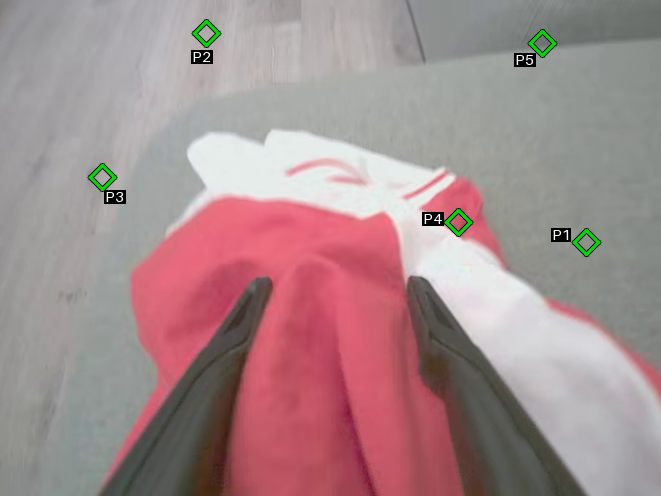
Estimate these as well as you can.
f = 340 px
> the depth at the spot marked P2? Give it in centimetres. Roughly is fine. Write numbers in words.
one hundred centimetres
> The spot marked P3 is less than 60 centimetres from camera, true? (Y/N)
N
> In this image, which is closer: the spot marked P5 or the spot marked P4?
the spot marked P4
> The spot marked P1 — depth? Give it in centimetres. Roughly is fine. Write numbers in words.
sixteen centimetres
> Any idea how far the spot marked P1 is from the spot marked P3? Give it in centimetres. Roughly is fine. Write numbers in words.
ninety-four centimetres
